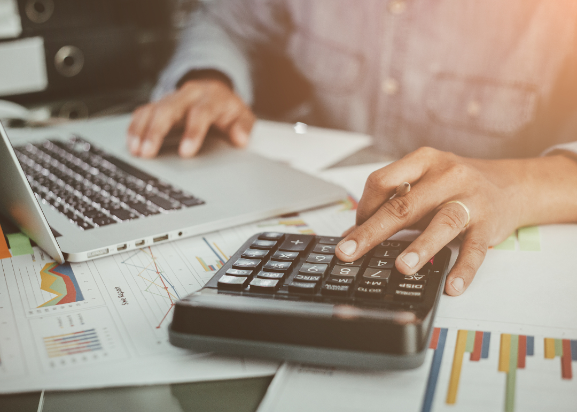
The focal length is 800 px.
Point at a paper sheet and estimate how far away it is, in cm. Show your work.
Location: (304, 144)
Edges: (250, 141), (368, 145)
Size in pixels = sqrt((368 - 250)**2 + (145 - 141)**2) = 118 px
True size ~ 12.8 cm
Depth = focal length * true size / size in pixels = 800 * 12.8 / 118 = 86.8 cm
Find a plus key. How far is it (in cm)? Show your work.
Location: (296, 243)
Edges: (279, 248), (312, 238)
Size in pixels = sqrt((312 - 279)**2 + (248 - 238)**2) = 34 px
True size ~ 2.6 cm
Depth = focal length * true size / size in pixels = 800 * 2.6 / 34 = 61.2 cm
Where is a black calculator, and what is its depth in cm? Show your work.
Location: (314, 304)
Edges: (176, 306), (437, 304)
Size in pixels = sqrt((437 - 176)**2 + (306 - 304)**2) = 261 px
True size ~ 16.8 cm
Depth = focal length * true size / size in pixels = 800 * 16.8 / 261 = 51.5 cm
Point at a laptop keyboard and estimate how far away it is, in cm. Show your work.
Location: (95, 185)
Edges: (21, 162), (201, 204)
Size in pixels = sqrt((201 - 21)**2 + (204 - 162)**2) = 185 px
True size ~ 16.0 cm
Depth = focal length * true size / size in pixels = 800 * 16.0 / 185 = 69.2 cm
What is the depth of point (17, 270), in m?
0.60
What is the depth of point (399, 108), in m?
1.02
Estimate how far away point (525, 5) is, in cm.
89.5
